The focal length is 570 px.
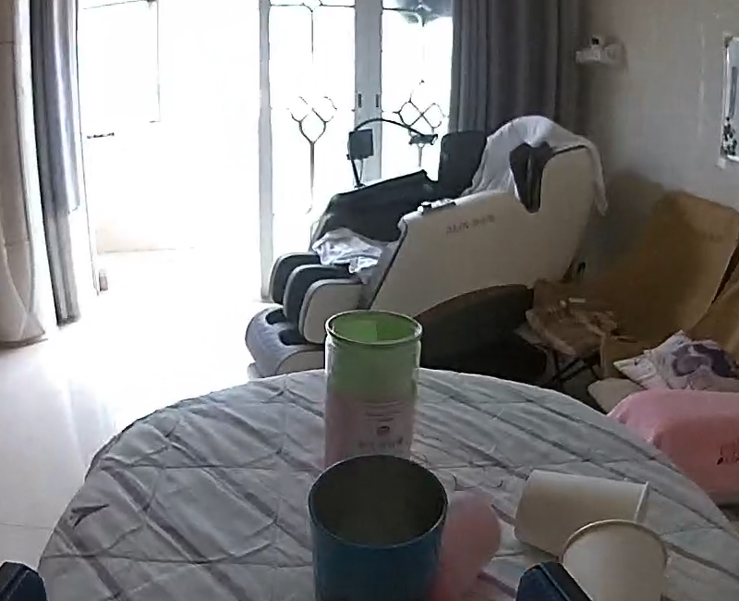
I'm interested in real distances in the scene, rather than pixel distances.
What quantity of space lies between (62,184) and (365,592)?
2.78 metres

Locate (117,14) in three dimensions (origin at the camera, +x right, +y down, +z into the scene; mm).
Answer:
(-1391, -1786, 2869)

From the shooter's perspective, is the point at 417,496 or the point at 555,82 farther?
the point at 555,82

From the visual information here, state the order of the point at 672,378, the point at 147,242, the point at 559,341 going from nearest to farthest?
the point at 672,378 < the point at 559,341 < the point at 147,242

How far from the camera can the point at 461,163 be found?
246.3 centimetres

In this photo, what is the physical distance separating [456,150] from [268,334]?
46.00 inches

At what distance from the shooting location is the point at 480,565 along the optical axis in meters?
0.31

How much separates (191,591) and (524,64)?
2.78 m

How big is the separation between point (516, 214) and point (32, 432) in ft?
6.03

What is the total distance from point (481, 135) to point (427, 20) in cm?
84.8

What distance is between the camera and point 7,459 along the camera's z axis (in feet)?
4.87

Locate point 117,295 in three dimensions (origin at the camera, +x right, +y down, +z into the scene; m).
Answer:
(-1.419, -0.062, 3.023)

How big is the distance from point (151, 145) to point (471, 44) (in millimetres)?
1908

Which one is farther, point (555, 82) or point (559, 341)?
point (555, 82)

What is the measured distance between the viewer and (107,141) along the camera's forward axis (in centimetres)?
310.8

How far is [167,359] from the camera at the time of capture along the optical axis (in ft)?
7.46

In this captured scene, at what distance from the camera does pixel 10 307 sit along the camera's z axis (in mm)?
2302

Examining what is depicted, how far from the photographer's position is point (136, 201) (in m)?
3.25

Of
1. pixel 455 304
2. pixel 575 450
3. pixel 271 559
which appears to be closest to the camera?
pixel 271 559

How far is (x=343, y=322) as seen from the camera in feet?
1.37

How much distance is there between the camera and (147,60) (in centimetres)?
298.9

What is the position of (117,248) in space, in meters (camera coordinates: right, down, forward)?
(-1.564, -0.372, 3.345)

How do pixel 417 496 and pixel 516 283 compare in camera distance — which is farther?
pixel 516 283
